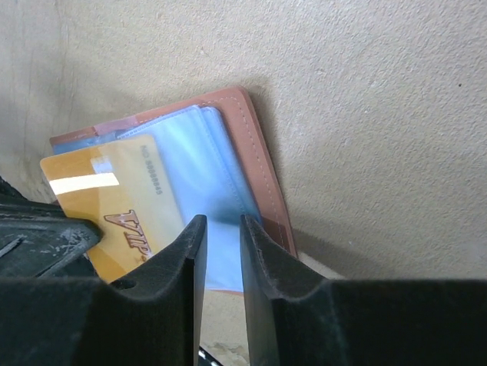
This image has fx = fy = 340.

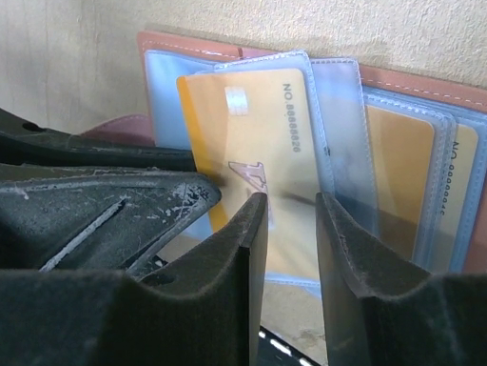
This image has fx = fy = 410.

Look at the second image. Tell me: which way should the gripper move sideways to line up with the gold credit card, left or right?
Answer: Right.
